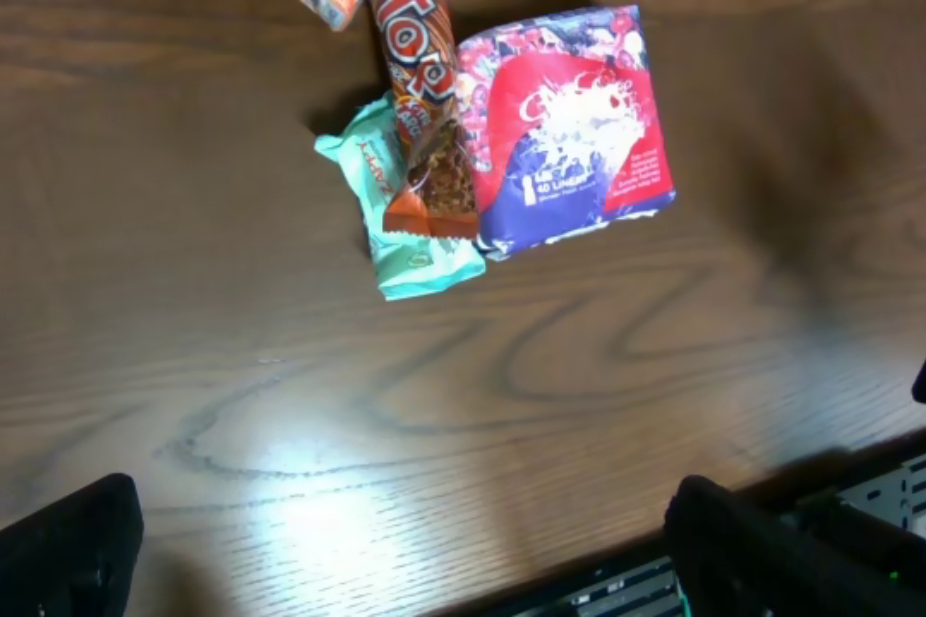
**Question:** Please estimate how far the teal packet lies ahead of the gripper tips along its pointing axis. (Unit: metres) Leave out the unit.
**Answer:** 0.226

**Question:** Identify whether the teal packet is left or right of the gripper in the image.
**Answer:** right

